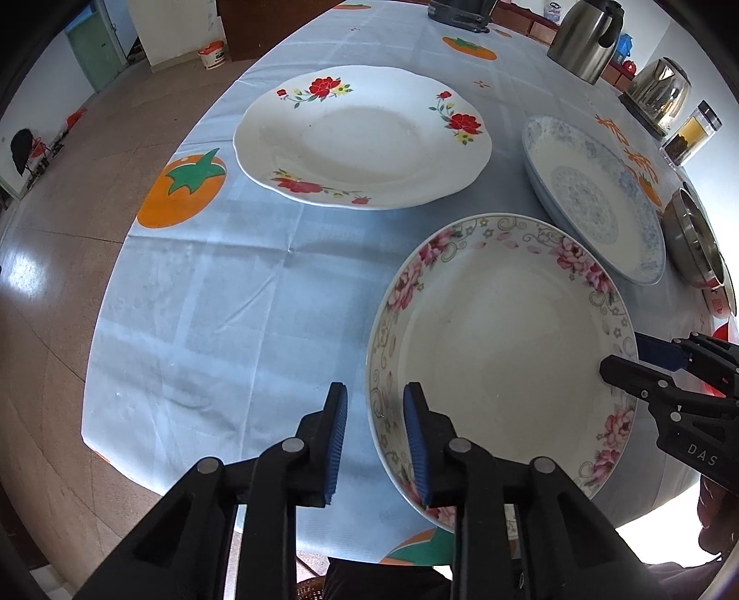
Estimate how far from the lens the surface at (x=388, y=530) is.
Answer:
~0.121 meters
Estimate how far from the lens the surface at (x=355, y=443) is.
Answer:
~0.134 meters
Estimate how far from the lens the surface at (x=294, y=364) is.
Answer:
~0.143 meters
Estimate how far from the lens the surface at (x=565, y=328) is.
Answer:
~0.153 meters
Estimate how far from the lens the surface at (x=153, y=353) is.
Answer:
~0.139 meters
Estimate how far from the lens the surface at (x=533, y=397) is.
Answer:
~0.142 meters
